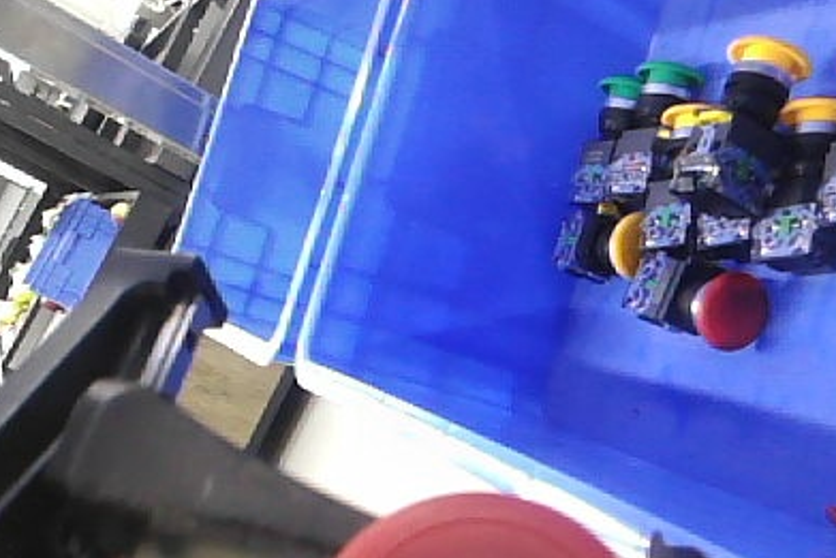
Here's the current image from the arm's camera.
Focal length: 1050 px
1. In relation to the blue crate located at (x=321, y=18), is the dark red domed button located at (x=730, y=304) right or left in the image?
Right.
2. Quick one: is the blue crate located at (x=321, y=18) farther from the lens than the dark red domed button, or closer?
Farther.
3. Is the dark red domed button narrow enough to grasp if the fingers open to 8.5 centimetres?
Yes.
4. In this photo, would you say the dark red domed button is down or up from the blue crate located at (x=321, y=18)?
Down.
